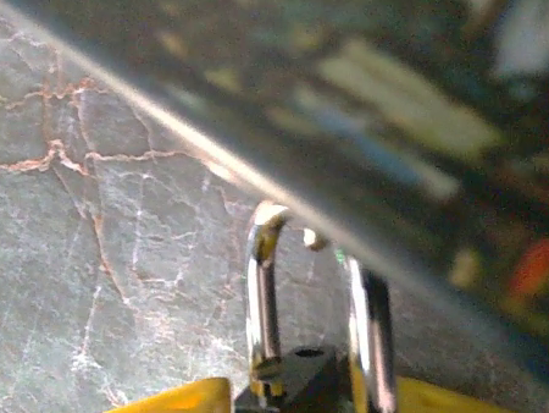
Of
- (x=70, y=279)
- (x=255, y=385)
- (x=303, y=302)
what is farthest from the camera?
(x=70, y=279)

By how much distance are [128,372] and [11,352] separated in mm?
37

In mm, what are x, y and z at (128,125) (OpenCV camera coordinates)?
(-35, -20, 119)

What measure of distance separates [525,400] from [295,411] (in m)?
0.043

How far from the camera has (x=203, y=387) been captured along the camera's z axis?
0.085m

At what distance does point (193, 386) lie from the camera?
8.6 cm

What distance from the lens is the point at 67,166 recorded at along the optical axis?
12.6 centimetres

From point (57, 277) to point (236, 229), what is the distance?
0.052 metres

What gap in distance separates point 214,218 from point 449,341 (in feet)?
0.185

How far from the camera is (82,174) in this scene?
0.124m

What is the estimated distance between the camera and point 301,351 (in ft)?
0.316

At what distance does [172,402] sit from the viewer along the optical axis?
3.15 inches

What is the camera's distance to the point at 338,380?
9.5cm

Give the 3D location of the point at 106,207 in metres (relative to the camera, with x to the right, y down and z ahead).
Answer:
(-0.041, 0.000, 0.120)

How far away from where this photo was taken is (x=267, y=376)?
0.266 ft

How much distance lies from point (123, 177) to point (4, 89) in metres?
0.048

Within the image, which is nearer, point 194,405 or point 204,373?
point 194,405

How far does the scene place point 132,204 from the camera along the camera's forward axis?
0.118 meters

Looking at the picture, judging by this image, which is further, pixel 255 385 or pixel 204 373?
pixel 204 373

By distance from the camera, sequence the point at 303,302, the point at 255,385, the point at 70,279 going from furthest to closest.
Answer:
1. the point at 70,279
2. the point at 303,302
3. the point at 255,385

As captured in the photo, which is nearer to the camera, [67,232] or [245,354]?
[245,354]

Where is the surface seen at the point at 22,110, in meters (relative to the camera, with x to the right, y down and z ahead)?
(-0.067, -0.026, 0.133)
